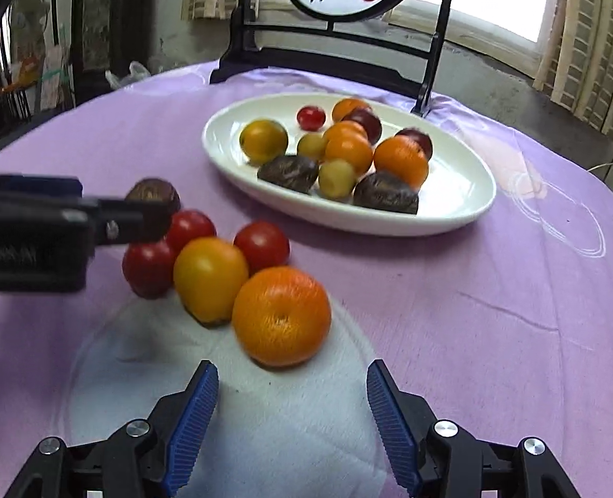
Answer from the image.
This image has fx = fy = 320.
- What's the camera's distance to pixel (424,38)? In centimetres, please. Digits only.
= 84.0
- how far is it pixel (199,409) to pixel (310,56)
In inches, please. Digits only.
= 21.5
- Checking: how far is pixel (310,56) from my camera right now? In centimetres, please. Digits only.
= 47.7
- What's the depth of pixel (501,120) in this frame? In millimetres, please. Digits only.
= 872
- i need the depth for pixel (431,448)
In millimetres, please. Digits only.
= 67
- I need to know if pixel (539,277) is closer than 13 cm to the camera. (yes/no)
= No.
